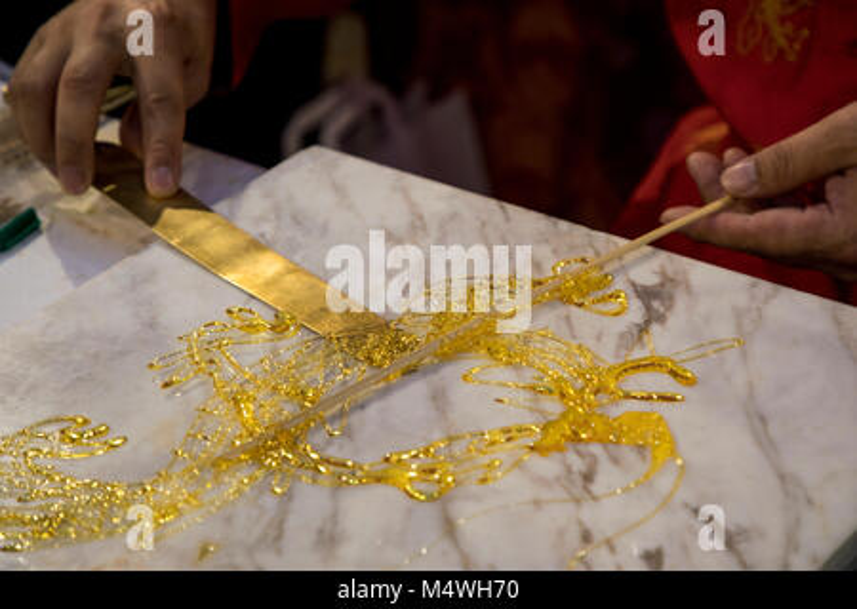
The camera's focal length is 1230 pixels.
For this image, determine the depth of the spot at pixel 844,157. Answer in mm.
Approximately 616 millimetres
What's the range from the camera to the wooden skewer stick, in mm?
Approximately 571 millimetres
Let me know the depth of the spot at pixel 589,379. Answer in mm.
Approximately 546 millimetres
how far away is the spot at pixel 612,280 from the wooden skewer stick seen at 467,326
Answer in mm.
Approximately 76 millimetres
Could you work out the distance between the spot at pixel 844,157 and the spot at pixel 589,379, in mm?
Approximately 187 millimetres
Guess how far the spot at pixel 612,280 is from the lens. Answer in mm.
Approximately 593 millimetres
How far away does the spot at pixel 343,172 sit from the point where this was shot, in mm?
Approximately 674 millimetres
